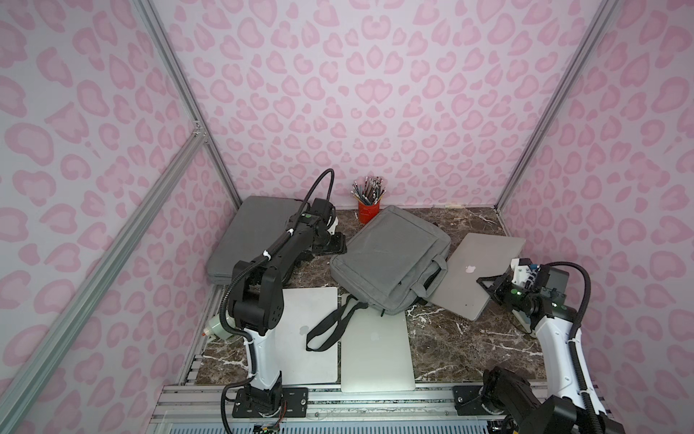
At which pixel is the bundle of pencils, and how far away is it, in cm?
(369, 194), 111.3 cm
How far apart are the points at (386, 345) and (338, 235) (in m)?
0.377
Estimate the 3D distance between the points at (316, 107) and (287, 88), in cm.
10.7
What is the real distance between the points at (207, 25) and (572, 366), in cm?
115.2
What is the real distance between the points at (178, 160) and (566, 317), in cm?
107.5
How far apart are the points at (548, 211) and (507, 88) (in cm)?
44.9
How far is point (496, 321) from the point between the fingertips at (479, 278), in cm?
20.0
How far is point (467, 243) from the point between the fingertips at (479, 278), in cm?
20.4
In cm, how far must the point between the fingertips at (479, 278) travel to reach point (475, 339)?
20.8
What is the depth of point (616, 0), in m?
0.683
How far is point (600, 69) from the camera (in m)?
0.759
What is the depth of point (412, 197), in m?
1.241
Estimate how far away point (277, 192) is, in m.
1.208
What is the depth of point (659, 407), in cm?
61.9
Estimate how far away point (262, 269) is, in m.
0.535
